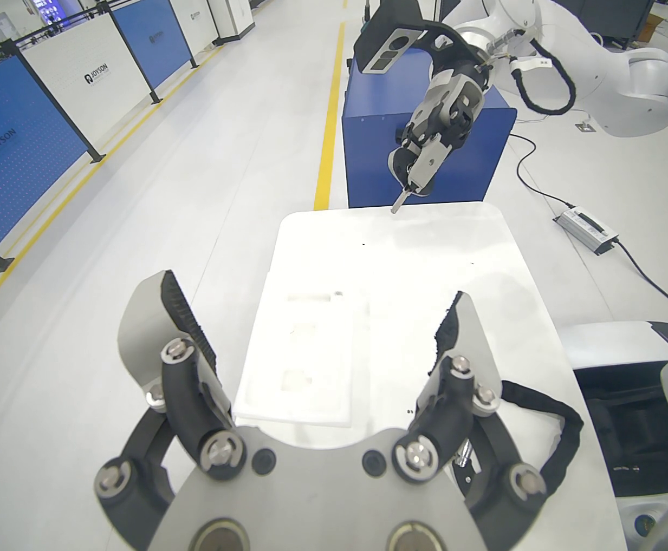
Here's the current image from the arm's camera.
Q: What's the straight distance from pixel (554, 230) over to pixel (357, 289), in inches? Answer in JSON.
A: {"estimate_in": 56.1}
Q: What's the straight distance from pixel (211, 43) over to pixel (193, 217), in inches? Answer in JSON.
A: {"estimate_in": 208.6}
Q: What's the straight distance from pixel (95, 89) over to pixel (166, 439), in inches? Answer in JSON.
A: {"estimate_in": 160.7}
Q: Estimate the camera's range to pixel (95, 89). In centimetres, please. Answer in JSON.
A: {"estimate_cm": 249.9}
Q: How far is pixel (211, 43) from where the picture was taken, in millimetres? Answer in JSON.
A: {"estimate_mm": 4773}
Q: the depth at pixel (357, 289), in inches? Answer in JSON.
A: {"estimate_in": 23.3}
